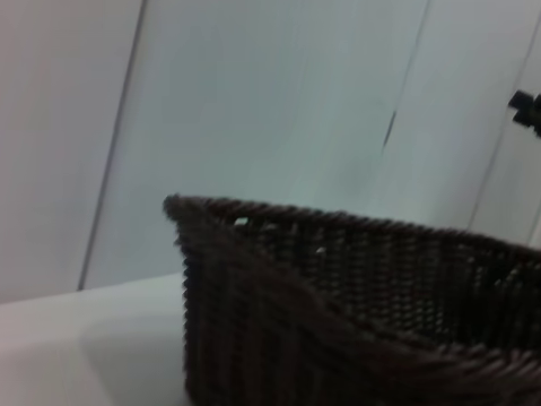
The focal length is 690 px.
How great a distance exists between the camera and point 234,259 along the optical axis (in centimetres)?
34.9

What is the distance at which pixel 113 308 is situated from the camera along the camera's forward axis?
53.9cm

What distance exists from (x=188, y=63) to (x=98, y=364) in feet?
0.779

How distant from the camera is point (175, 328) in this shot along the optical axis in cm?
53.5

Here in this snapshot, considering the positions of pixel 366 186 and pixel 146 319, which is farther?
pixel 366 186

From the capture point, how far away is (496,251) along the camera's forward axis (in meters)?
0.597

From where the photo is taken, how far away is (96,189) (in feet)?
1.711

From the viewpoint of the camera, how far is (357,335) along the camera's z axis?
0.946 ft

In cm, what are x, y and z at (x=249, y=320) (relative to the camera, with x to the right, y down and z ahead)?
(-1.1, 6.0, 35.4)

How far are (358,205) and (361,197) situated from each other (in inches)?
0.41

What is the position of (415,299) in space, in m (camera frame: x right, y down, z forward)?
(0.120, 0.080, 0.579)

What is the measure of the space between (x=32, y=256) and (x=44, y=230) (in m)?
0.021

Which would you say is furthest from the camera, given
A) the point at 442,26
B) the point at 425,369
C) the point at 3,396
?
the point at 442,26

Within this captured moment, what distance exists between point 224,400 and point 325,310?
0.386 feet

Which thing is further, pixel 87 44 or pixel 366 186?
pixel 366 186

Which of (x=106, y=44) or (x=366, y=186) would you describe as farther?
(x=366, y=186)

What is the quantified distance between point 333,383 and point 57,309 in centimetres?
26.9

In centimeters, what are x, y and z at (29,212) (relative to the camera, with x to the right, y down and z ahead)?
(-16.9, 0.6, 48.5)

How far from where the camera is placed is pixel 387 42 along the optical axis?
0.741m

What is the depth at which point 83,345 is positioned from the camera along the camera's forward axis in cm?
46.9

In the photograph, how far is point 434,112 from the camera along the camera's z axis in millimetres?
890

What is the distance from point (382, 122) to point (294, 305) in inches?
20.35

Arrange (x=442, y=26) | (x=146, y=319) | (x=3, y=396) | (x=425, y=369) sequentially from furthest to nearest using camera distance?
1. (x=442, y=26)
2. (x=146, y=319)
3. (x=3, y=396)
4. (x=425, y=369)
